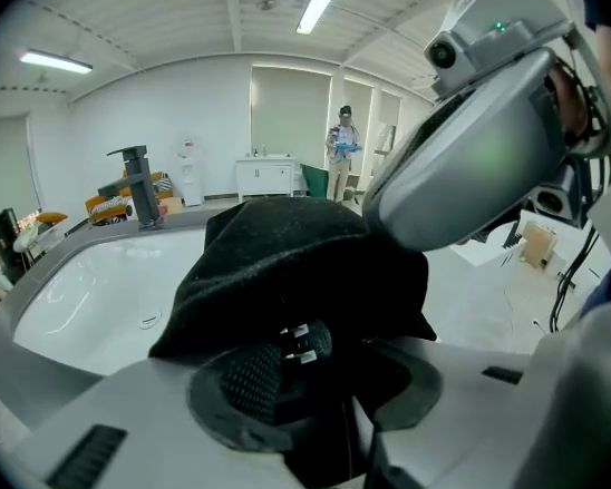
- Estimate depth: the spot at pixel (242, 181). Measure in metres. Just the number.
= 2.693
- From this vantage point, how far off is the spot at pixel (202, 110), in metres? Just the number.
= 2.270
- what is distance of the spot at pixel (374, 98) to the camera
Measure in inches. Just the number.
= 117.0
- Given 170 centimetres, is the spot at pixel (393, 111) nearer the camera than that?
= no
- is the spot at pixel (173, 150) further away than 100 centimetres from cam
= yes
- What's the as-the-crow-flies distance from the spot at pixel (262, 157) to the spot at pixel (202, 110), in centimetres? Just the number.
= 149.4
